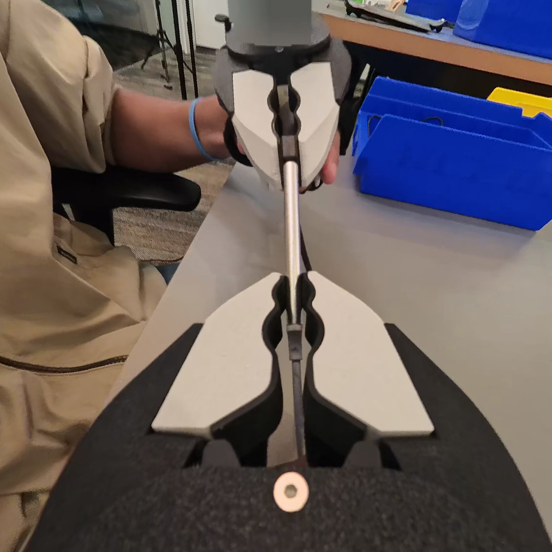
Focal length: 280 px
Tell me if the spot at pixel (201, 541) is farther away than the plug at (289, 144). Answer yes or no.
No.
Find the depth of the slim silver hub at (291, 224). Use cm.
Around 14.0 centimetres.
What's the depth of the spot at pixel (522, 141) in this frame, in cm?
Around 47.6 centimetres.
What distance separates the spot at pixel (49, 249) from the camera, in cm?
Around 26.7 centimetres.
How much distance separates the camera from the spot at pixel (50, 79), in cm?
Around 30.5 centimetres.
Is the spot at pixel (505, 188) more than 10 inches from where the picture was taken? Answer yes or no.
Yes.
